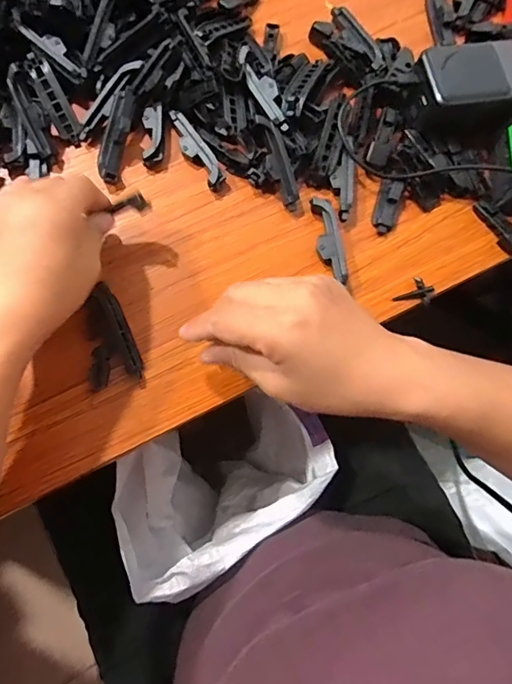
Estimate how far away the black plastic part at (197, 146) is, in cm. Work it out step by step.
Endpoints: (169, 111), (224, 183)
Physical size ≈ 7.2 cm
Size in the image = √((224 − 169)² + (183 − 111)²) = 91 px
Focal length ≈ 460 px
Depth = focal length × physical size / size in the image = 460 × 7.2 / 91 = 36.4 cm
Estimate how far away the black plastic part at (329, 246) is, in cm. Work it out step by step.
Endpoints: (323, 198), (339, 282)
Physical size ≈ 6.4 cm
Size in the image = √((339 − 323)² + (282 − 198)²) = 86 px
Depth = focal length × physical size / size in the image = 460 × 6.4 / 86 = 34.2 cm
